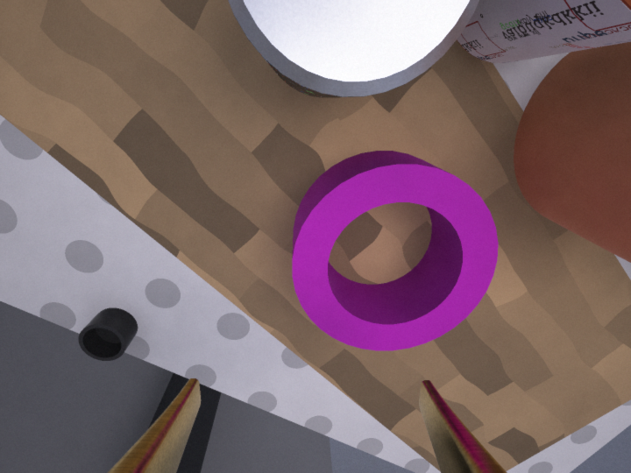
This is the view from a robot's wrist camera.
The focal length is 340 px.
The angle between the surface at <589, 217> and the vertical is 1°.
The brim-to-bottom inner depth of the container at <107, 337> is 15 mm.
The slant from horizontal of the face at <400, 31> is 0°.
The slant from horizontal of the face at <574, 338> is 0°.
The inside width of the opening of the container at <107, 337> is 25 mm.
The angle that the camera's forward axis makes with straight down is 22°.
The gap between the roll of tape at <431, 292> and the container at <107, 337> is 128 mm.
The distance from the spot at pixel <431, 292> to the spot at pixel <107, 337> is 231 mm.
